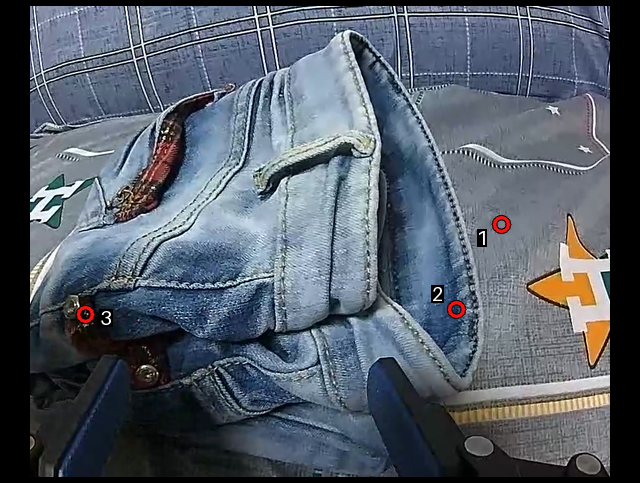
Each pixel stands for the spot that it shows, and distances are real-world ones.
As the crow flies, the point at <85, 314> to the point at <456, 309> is 170 mm.
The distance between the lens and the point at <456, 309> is 181 mm.
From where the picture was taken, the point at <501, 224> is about 261 mm away.
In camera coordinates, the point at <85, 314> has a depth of 164 mm.
